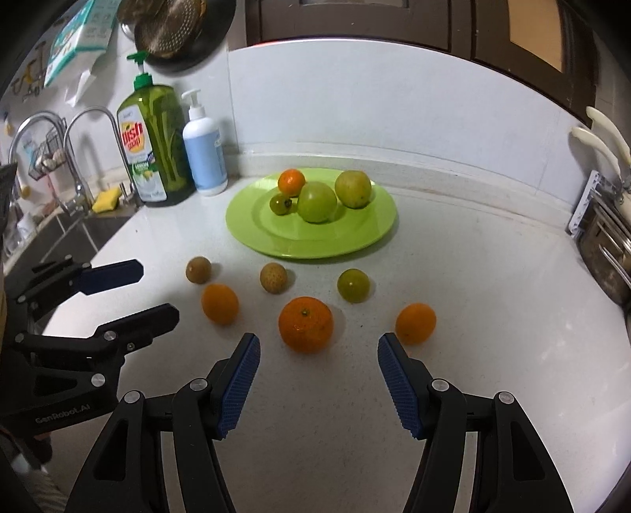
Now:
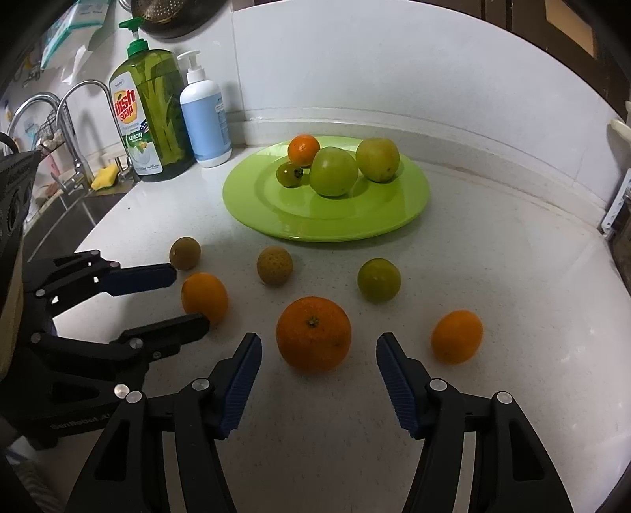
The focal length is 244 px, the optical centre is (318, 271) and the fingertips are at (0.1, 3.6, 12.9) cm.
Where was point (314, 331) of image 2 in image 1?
[306, 319]
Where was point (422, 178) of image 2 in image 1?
[391, 202]
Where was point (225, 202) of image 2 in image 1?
[228, 226]
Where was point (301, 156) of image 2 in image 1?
[289, 188]
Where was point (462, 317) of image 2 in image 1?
[418, 308]
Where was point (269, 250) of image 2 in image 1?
[269, 266]
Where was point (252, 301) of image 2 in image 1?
[256, 306]
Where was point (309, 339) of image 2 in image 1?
[303, 325]
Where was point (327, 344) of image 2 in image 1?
[316, 328]
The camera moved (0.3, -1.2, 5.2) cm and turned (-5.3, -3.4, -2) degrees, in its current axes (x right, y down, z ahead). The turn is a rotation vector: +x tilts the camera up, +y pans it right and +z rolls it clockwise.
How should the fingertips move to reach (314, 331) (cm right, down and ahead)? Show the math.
Same point in image 1: (306, 319)
Lens distortion: small
Without the rotation = (306, 319) rotated by (5.3, 3.4, 2) degrees = (319, 296)
Disparity in y = 296 - 331 = -35 px
Pixels from centre = 296 - 271 = 25 px
Depth = (focal length * move down - pixels from centre * move ahead) / disparity = (244 * (-1.2) - 25 * 5.2) / (-35) = (-292.8 - 130) / (-35) = -422.8 / (-35) = 12.1 cm
Right of the camera = (x - centre x) * depth / focal length = (314 - 318) * 12.1 / 244 = -0.2 cm
Down from the camera = (y - centre y) * depth / focal length = (331 - 271) * 12.1 / 244 = 3.0 cm
From the fingertips = (right, down, depth) - fingertips = (-0.2, 3.0, 12.1) - (0.1, 3.6, 12.9) = (-0.3, -0.6, -0.8) cm
If I closed now, would that point be between the fingertips? yes
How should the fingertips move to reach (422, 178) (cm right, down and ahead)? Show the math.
Same point in image 1: (391, 202)
Lens distortion: too large to triangulate
Depth by eye: about 23.6 cm
Right of the camera: about 11.4 cm
Down from the camera: about -10.1 cm
From the fingertips = (right, down, depth) - fingertips = (11.4, -10.1, 23.6) - (0.1, 3.6, 12.9) = (11.3, -13.7, 10.7) cm
If I closed now, would that point be between the fingertips? no
